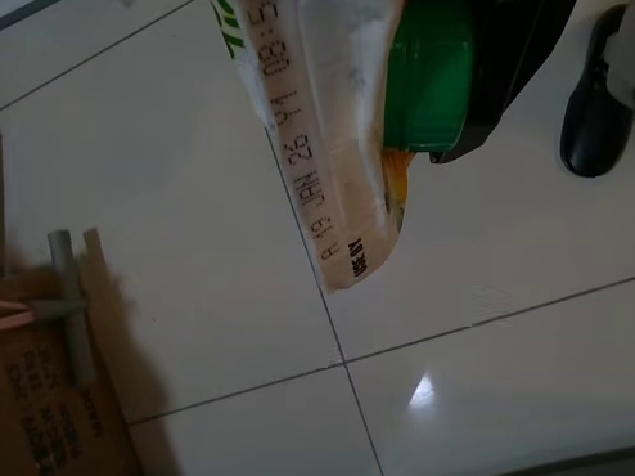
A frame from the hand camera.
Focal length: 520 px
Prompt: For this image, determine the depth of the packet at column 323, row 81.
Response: From where the picture was taken, the packet at column 323, row 81 is about 62 mm away.

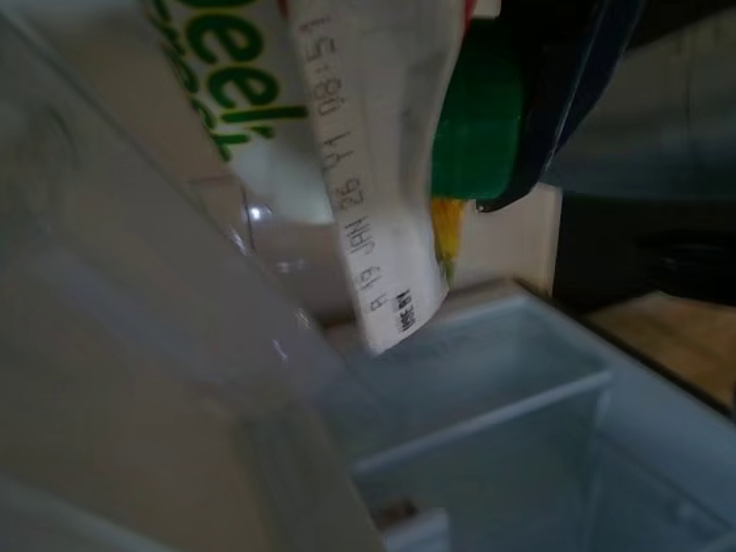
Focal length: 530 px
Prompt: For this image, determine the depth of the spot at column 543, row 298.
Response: From where the picture was taken, the spot at column 543, row 298 is about 670 mm away.

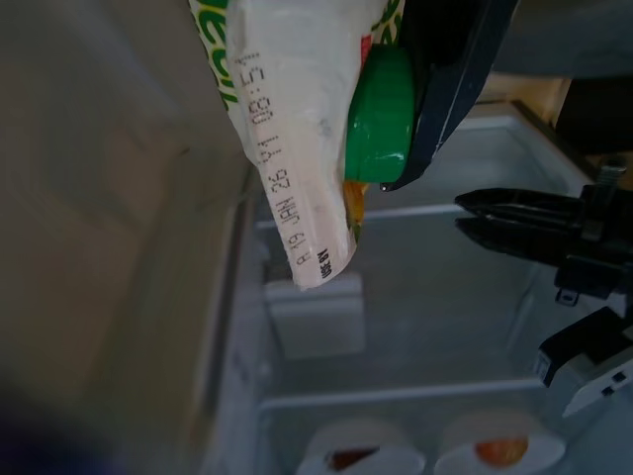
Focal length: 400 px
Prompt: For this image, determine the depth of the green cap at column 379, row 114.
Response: From where the picture was taken, the green cap at column 379, row 114 is about 72 mm away.

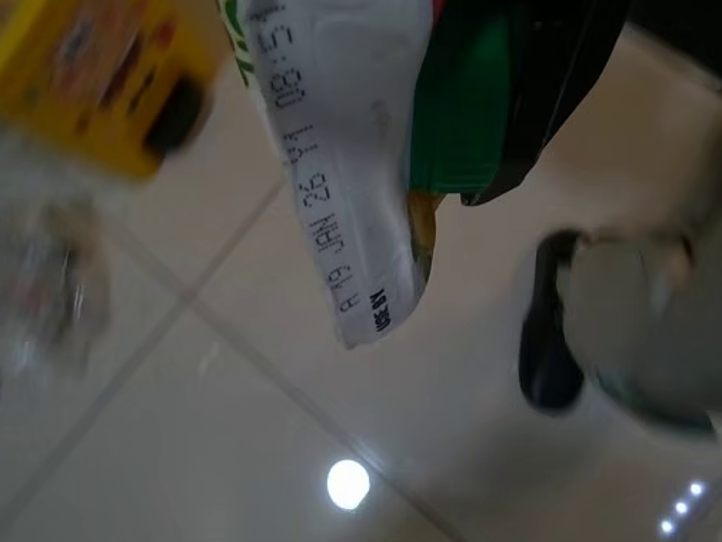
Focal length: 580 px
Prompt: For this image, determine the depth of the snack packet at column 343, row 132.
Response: From where the picture was taken, the snack packet at column 343, row 132 is about 69 mm away.

